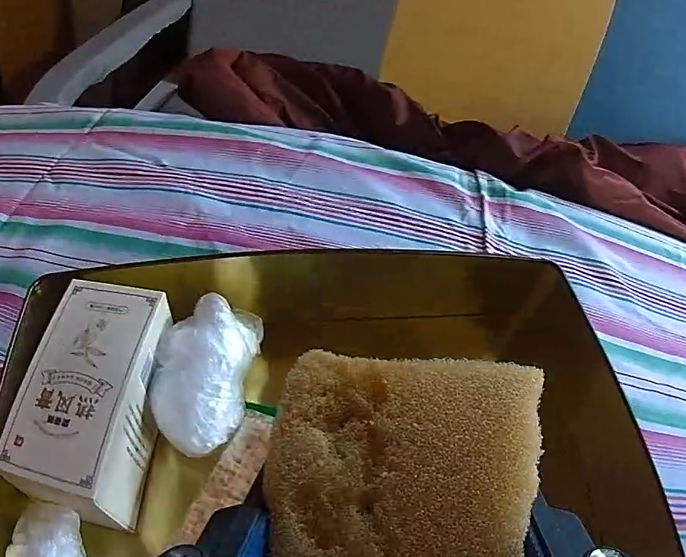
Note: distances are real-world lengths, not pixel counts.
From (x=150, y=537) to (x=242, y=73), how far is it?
1.380ft

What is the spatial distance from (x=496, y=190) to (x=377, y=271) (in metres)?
0.182

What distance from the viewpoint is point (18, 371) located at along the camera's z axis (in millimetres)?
170

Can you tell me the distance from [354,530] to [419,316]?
193 millimetres

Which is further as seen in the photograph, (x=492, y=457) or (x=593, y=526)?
(x=593, y=526)

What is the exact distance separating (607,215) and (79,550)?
460 millimetres

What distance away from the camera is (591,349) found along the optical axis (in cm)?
20.7

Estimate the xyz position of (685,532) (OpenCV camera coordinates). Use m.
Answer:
(0.198, 0.142, 0.190)

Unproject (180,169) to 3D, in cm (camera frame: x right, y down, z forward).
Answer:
(-12.4, -8.5, 34.0)

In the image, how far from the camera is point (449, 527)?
8.0cm

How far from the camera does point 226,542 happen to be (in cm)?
7.5

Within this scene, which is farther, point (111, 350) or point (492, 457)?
point (111, 350)

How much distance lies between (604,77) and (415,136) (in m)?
0.592

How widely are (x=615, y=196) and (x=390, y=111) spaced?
23.3 centimetres

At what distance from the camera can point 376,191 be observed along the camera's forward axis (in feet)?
1.126

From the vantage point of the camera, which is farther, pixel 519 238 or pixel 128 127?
pixel 128 127

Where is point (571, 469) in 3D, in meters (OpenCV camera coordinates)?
(0.119, 0.098, 0.211)

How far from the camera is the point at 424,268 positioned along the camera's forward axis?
237 mm

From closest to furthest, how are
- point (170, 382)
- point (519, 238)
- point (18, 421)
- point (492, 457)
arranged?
point (492, 457) → point (18, 421) → point (170, 382) → point (519, 238)

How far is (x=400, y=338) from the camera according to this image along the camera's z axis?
0.258 metres

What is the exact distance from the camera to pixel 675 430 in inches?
9.40

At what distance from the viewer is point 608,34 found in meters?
0.696

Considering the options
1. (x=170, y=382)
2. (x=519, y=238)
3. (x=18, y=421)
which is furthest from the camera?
(x=519, y=238)
